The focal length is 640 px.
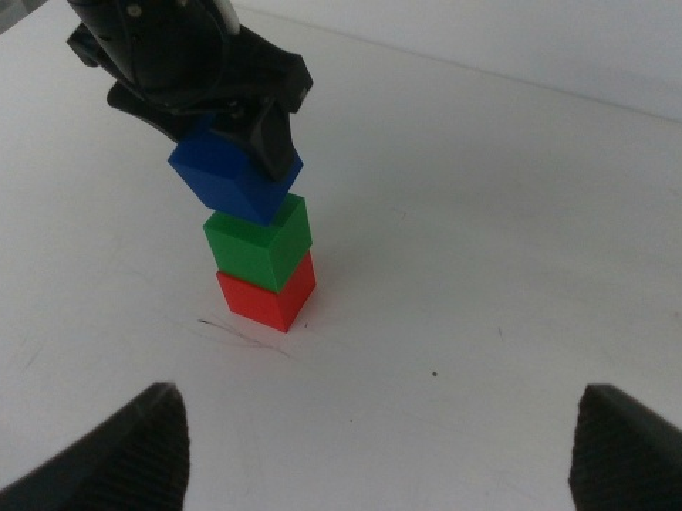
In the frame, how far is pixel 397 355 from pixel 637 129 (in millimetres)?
325

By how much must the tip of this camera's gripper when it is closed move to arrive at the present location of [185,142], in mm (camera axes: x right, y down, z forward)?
(-97, -96, 249)

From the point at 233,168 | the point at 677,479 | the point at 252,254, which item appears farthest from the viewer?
the point at 252,254

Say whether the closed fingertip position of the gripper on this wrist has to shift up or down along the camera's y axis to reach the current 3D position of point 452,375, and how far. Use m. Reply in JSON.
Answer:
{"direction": "down", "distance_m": 0.054}

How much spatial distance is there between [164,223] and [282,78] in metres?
0.29

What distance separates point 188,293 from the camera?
51.7 cm

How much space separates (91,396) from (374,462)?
20.9cm

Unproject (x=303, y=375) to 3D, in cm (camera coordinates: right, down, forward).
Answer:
(-2.7, 8.7, 46.4)

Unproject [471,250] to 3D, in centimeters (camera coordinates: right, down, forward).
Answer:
(10.6, -0.4, 52.0)

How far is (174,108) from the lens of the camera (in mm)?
322

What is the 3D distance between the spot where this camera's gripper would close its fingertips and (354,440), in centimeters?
32.5

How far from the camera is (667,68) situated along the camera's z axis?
0.57 m

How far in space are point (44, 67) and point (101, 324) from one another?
0.36 metres

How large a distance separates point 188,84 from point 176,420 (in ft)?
0.77

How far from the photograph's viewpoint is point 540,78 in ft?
2.10

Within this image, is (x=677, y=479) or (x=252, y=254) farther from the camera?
(x=252, y=254)

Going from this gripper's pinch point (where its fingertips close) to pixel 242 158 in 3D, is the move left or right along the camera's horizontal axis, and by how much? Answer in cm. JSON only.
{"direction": "left", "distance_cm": 6.2}

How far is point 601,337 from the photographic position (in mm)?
464

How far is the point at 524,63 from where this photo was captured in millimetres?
636

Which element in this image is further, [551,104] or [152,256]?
[551,104]

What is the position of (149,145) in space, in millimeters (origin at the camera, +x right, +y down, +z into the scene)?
(-185, -106, 625)

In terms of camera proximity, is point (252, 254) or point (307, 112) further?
point (307, 112)

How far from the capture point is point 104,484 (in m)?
0.08

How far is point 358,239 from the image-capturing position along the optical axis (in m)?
0.54

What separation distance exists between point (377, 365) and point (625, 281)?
203 mm

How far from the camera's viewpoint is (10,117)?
666 mm

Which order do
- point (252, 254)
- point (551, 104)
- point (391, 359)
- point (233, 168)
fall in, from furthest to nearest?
point (551, 104)
point (391, 359)
point (252, 254)
point (233, 168)
